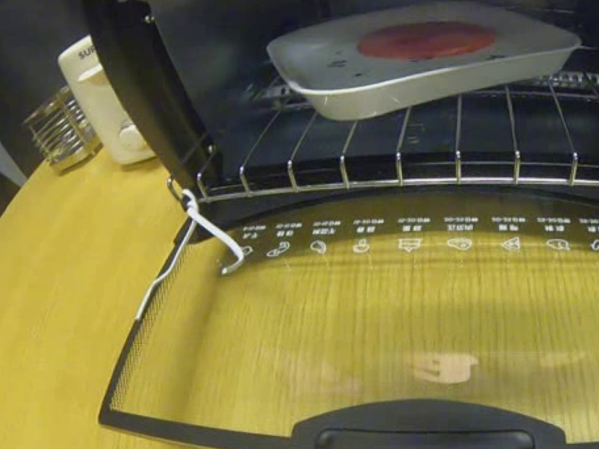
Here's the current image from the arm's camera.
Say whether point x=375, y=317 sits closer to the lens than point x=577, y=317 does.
nope
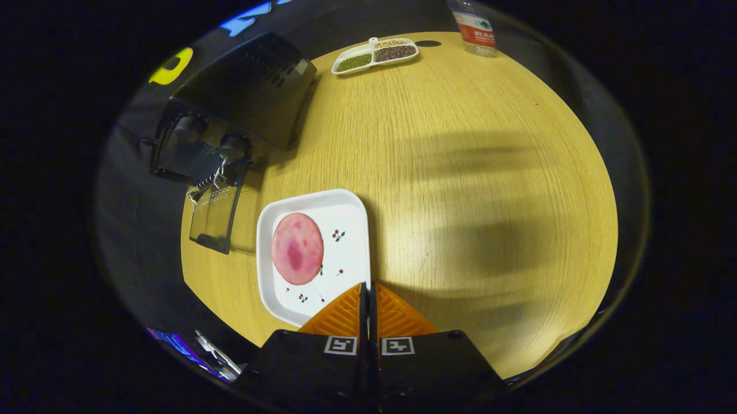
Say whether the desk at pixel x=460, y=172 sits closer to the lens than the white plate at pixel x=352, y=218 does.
yep
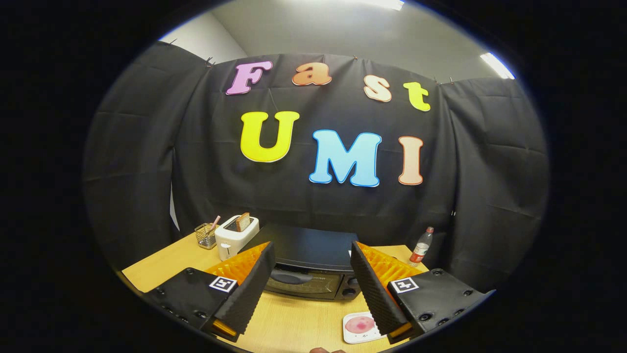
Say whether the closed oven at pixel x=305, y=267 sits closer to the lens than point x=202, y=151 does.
yep
